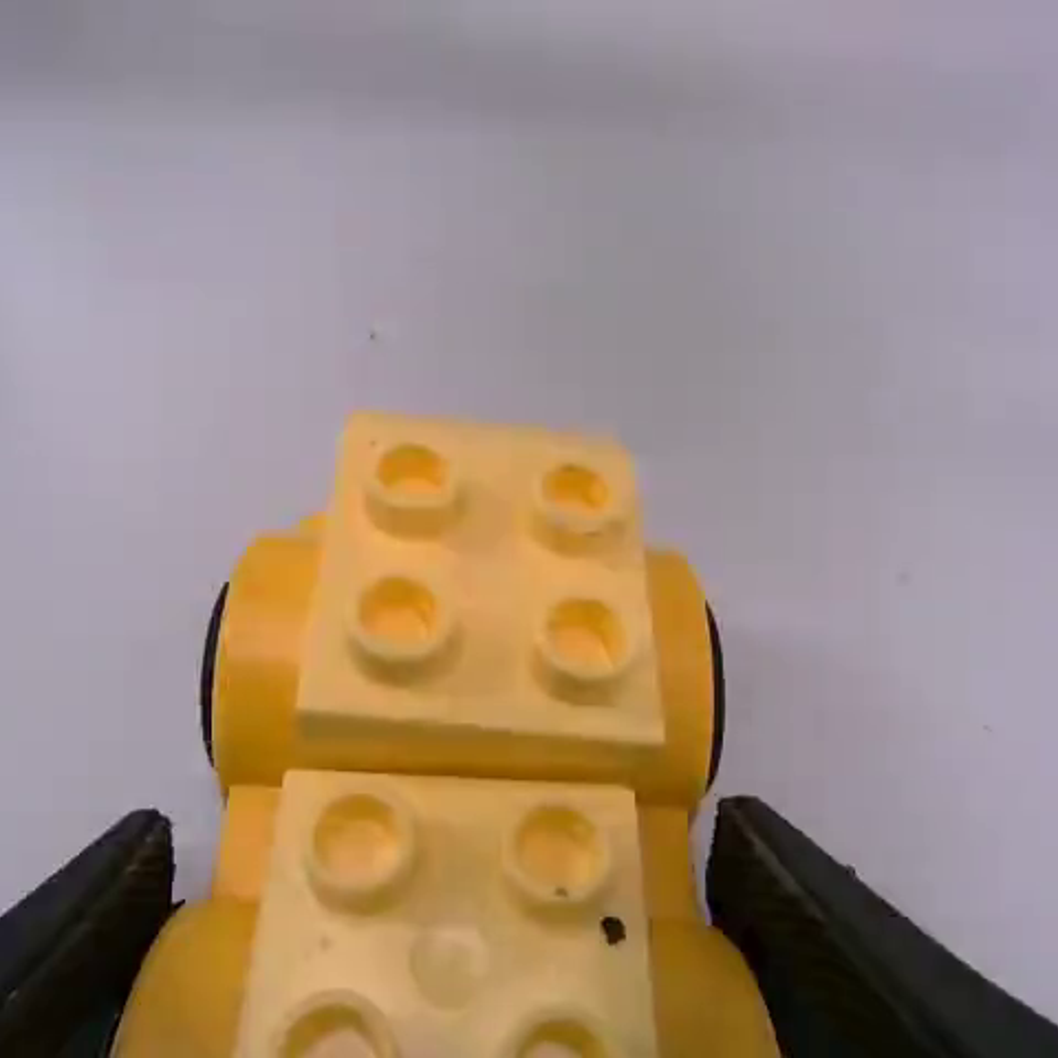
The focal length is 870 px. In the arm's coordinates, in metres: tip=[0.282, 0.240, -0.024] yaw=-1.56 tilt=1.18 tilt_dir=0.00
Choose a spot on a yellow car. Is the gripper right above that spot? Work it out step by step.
Yellow car: pixel (452, 838)
Going straight down, the gripper lands at: (449, 856)
Offset right in the image ≈ 0.000 m
Offset up in the image ≈ -0.006 m (measured parallel to the ground, though from here the point appears above the landing spot)
Image right, in the arm's axes = (cos(yaw), sin(yaw)) = (cos(-1.56), sin(-1.56)) = (0.011, -1.000)
Image up, in the arm's axes = (-sin(yaw), cos(yaw)) = (1.000, 0.011)
Move = offset right × image right + offset up × image up = 0.000 × (0.011, -1.000) + (-0.006) × (1.000, 0.011) = (-0.006, 0.000) m
Target = tip + move = (0.282, 0.240) + (-0.006, 0.000) = (0.276, 0.240) m
Length of the move = √((-0.006)² + 0.000²) = 0.006 m
Lined up (within 0.02 m)? 0.006 < 0.02, so yes
